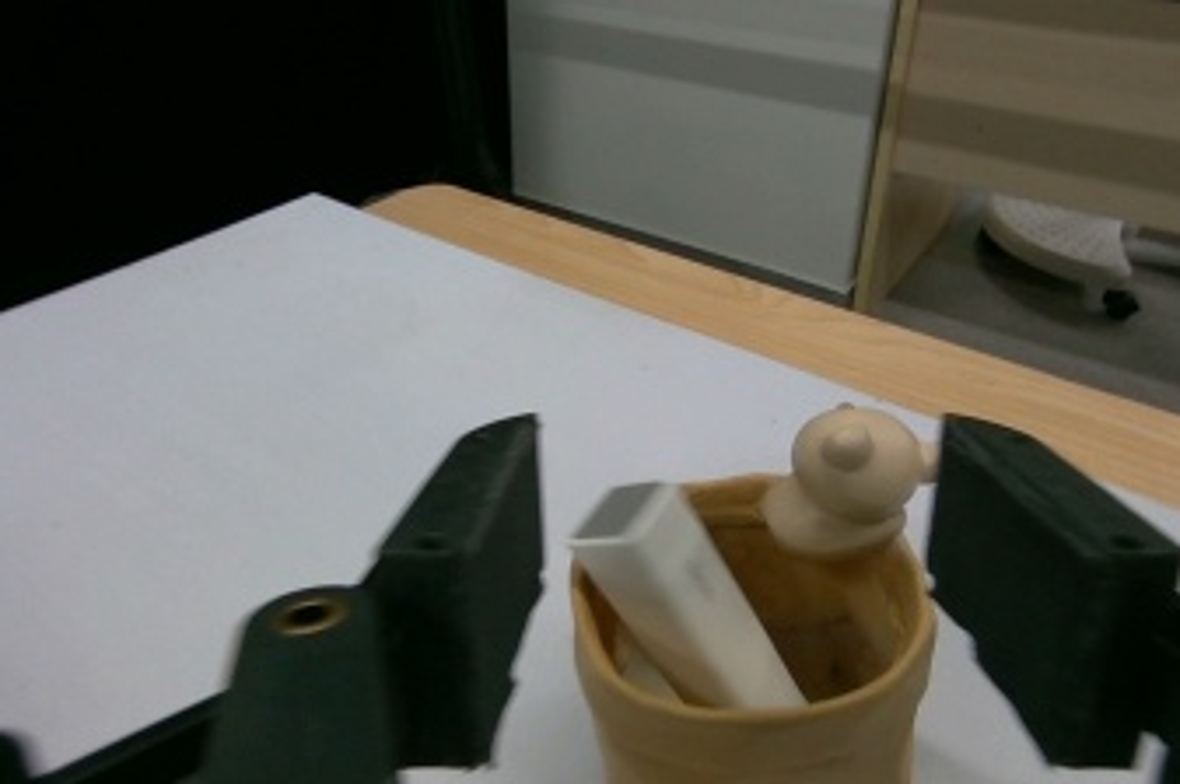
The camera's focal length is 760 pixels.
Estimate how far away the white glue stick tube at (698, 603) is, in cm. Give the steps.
Physical span ≈ 2.4 cm
Edge pixels: (639, 643), (732, 581)
Span in pixels = sqrt((732 - 639)^2 + (643 - 581)^2) = 112 px
Depth = focal length * physical span / span in pixels = 760 * 2.4 / 112 = 16.3 cm
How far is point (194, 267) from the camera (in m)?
0.43
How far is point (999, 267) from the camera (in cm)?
166.0
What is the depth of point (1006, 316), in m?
1.51
